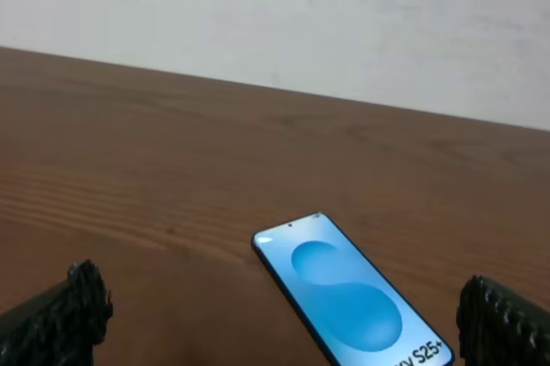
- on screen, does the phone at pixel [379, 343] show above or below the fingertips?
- Below.
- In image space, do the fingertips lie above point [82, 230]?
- No.
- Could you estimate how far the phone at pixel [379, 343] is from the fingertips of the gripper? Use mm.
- 201 millimetres.
